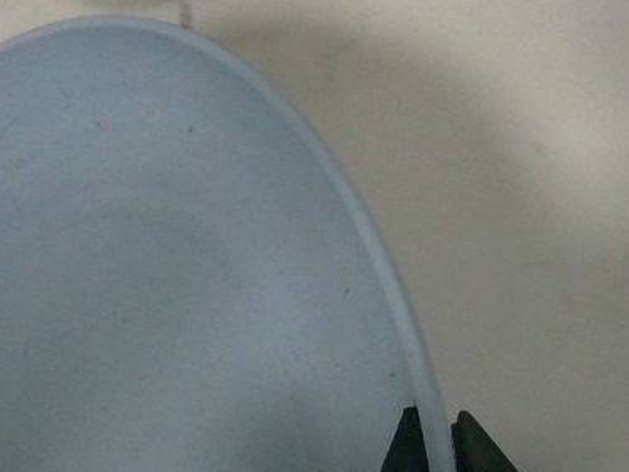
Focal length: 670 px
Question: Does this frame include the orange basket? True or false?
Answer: False.

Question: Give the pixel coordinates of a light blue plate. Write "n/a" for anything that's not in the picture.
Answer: column 102, row 366

